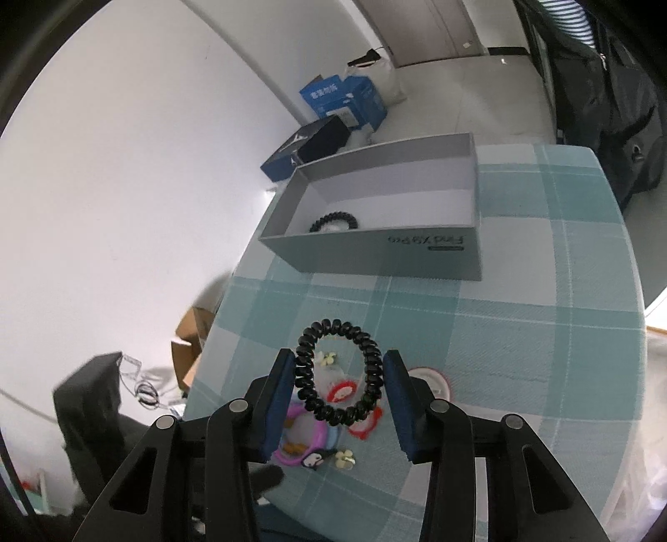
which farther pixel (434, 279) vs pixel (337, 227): pixel (337, 227)
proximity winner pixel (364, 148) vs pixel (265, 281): pixel (364, 148)
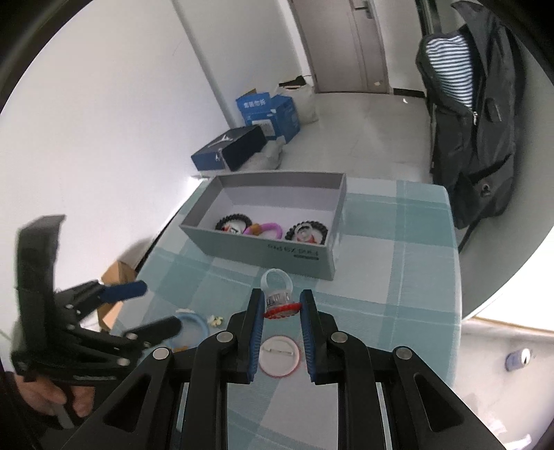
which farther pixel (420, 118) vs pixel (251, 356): pixel (420, 118)
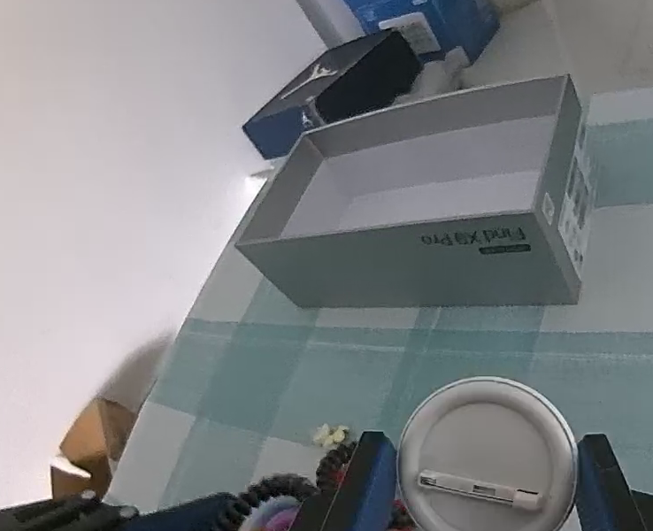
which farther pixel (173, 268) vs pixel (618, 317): pixel (173, 268)
